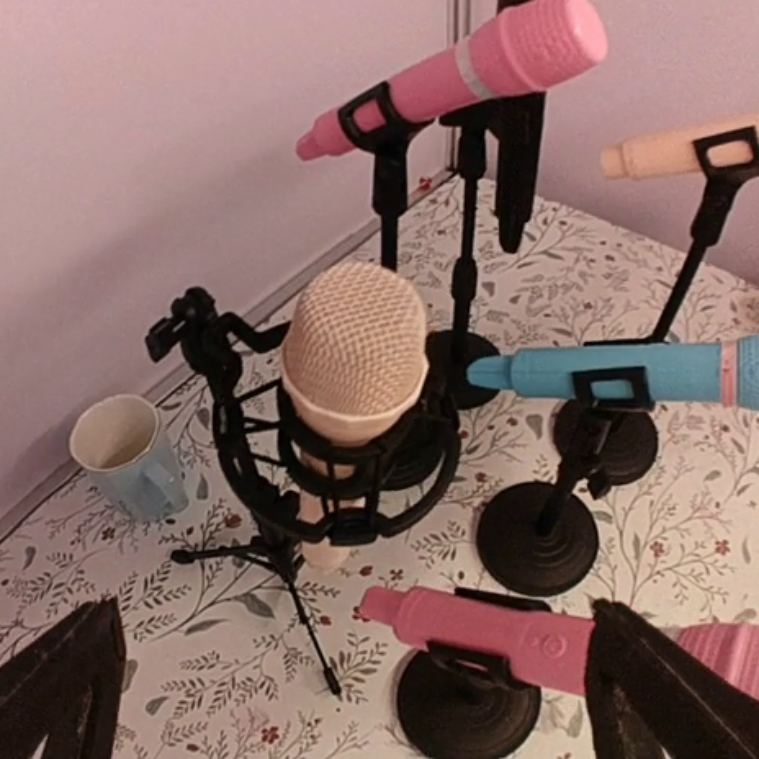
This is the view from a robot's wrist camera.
Which object is farther from the gripper's fingertips in 3D space, the short stand at x=462, y=705 or the low stand at x=538, y=534?
The low stand.
Is the low stand at x=538, y=534 sitting left or right of the light blue mug in the photo?
Right.
Looking at the picture, is the short stand at x=462, y=705 down or up from the light blue mug? Just say which.
Down.
